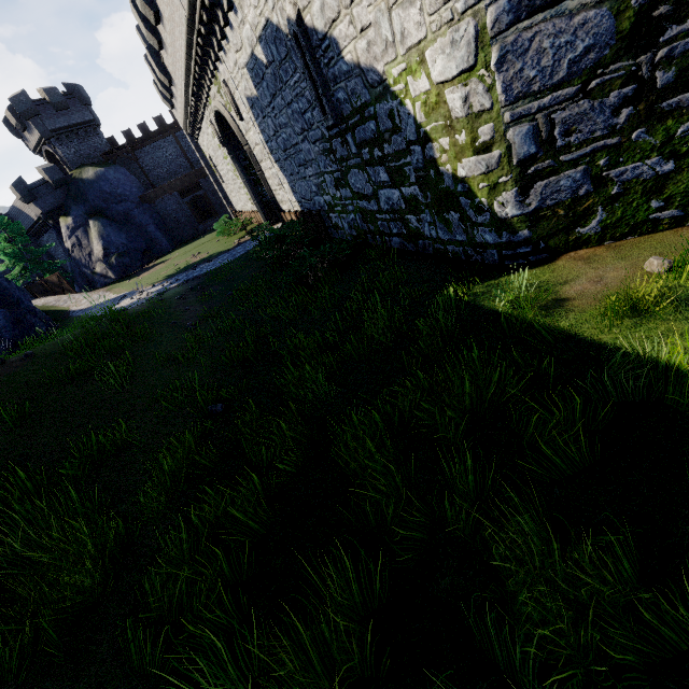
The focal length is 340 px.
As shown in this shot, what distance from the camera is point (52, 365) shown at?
26.5 feet

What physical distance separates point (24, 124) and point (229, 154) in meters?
30.4

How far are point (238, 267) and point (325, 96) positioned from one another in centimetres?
939

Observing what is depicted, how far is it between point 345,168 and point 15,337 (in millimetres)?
23327

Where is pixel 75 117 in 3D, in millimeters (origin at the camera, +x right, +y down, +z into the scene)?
(-27655, -23332, 35469)

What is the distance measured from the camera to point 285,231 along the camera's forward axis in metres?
12.6

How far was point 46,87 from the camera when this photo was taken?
33.4 m

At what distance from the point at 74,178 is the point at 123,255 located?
9.93 meters

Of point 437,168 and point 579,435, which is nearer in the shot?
point 579,435

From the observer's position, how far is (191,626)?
9.04 ft

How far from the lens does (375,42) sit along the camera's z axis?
6.08m

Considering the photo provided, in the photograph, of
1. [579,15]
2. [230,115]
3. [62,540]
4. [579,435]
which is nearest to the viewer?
[579,435]

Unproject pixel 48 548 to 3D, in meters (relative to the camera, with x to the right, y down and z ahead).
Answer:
(-3.34, 2.31, 3.89)

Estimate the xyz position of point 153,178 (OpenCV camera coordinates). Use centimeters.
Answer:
(-2318, -2017, 4178)

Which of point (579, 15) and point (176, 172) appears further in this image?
point (176, 172)

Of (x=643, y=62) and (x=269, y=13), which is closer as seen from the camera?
(x=643, y=62)

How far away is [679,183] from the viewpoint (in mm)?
4902

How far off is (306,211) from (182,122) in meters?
21.3

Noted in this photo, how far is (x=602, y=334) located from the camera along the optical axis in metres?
4.16

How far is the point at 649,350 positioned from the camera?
3354 millimetres

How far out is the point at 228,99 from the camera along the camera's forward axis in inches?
583

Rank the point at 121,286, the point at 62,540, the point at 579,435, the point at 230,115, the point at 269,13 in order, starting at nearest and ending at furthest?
the point at 579,435, the point at 62,540, the point at 269,13, the point at 230,115, the point at 121,286

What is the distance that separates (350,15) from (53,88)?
144 ft
